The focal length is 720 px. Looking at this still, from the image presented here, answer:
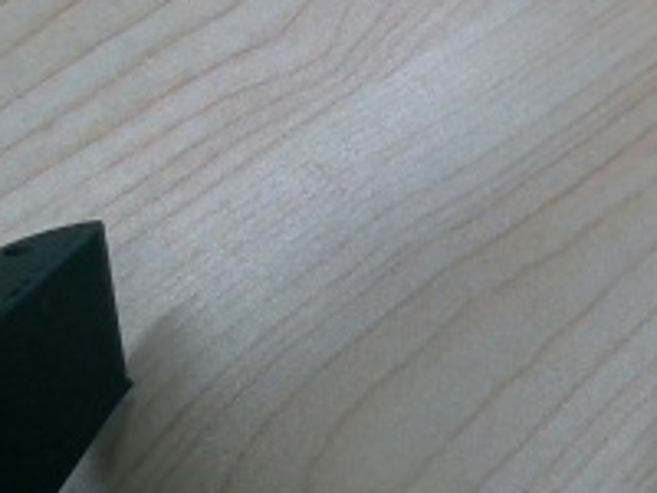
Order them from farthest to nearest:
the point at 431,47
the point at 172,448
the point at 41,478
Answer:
1. the point at 431,47
2. the point at 172,448
3. the point at 41,478

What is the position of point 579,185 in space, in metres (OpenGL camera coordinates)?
(0.039, 0.009, -0.106)

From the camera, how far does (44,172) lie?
0.114 meters

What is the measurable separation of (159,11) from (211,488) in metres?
0.080

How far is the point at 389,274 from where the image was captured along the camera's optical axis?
103 mm

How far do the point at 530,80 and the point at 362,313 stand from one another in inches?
1.91

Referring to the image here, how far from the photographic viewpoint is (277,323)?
0.101m

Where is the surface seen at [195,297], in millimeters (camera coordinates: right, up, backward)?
(-18, -7, -103)

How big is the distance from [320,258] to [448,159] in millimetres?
25

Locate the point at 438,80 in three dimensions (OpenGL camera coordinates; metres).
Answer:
(0.018, 0.027, -0.116)

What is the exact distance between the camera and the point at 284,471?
0.093 metres

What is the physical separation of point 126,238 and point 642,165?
0.079 m

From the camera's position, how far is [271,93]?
11.7 cm

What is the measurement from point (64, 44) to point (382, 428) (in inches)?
3.29

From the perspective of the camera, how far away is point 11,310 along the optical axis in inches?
2.68

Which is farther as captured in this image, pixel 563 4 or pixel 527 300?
pixel 563 4

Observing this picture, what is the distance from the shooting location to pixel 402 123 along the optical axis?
113mm

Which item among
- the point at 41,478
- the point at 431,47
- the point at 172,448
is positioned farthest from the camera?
the point at 431,47

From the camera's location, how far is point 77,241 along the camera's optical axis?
0.262 feet

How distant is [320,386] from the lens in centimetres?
9.7
